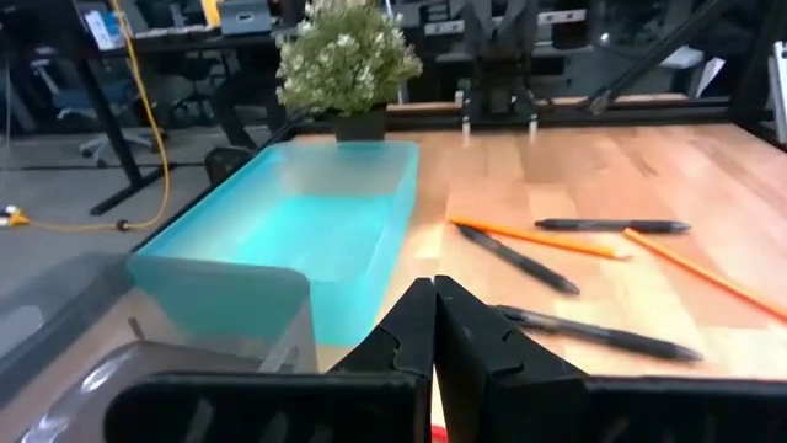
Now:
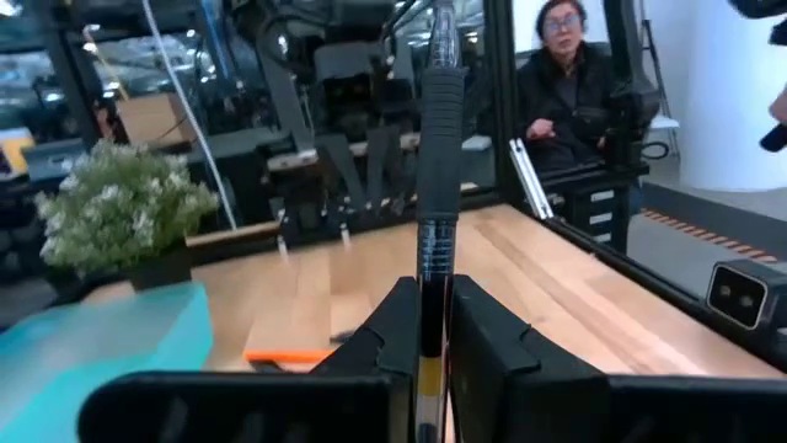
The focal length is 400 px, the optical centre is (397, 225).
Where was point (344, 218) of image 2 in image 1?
[535, 109]
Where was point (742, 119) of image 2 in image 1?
out of view
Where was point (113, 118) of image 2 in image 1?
out of view
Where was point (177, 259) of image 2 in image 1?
[380, 119]
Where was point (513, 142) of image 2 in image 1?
[779, 44]
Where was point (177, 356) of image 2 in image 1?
[402, 203]
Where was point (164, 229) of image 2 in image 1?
[379, 86]
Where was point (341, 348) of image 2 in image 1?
on the gripper
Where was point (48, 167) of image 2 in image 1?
[236, 23]
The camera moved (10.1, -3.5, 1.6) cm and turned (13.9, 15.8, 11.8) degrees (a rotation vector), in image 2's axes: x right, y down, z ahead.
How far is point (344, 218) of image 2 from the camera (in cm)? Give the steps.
Match in image 1: (535, 109)
Lens distortion: small
Without the rotation = (535, 109) rotated by (-13.9, -15.8, -11.8) degrees = (402, 200)
Shift in x = 402 - 344 = 58 px
Pixels from centre = 402 - 397 = 5 px
Depth = (focal length * move right - pixels from centre * move ahead) / shift = (400 * 10.1 - 5 * 1.6) / 58 = (4040 - 8) / 58 = 4032 / 58 = 69.5 cm
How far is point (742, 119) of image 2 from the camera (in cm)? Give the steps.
Match in image 1: out of view, so can't triangulate
Depth ~ 232.6 cm
